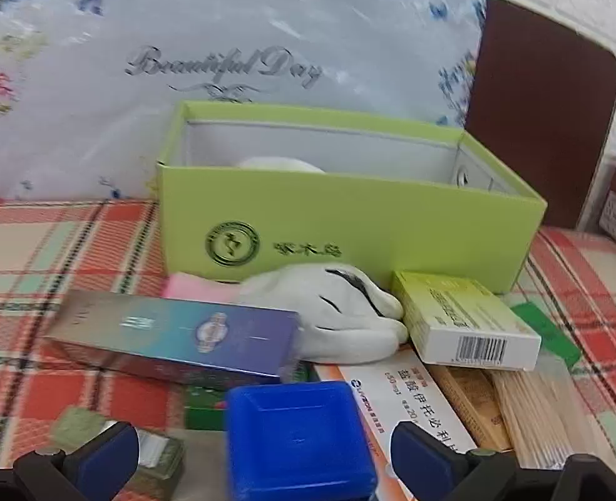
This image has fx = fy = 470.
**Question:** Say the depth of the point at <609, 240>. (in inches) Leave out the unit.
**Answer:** 20.5

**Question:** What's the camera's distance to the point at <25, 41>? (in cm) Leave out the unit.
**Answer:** 33.3

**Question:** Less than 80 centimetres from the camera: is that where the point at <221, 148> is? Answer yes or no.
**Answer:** Yes

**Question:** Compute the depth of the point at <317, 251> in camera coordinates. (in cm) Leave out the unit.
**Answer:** 31.7

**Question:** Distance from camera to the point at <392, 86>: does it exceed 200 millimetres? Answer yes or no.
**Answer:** Yes

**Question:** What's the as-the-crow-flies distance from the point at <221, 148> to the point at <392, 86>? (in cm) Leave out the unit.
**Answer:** 17.3

